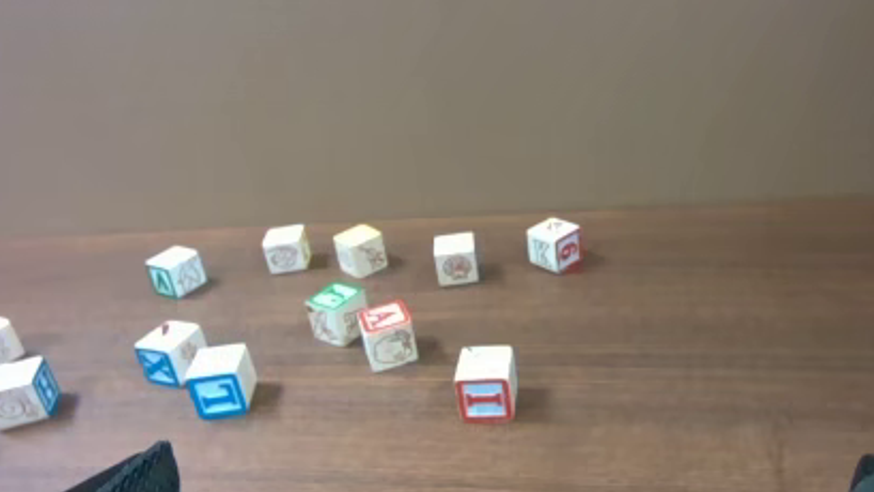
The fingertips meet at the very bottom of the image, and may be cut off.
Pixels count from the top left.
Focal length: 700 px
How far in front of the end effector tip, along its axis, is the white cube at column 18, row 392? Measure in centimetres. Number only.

26.3

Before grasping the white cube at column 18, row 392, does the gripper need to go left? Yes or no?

yes

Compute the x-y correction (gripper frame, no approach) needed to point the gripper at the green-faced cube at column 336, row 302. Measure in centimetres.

left 11.9; down 16.2

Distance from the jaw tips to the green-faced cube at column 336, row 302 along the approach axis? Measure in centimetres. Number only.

32.8

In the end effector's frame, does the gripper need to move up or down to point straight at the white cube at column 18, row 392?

down

